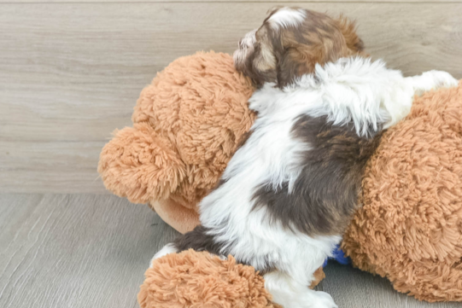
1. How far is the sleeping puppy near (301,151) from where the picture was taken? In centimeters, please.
The depth is 62.3 centimetres.
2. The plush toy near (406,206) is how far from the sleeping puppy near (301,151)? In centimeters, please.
~9.9 centimetres
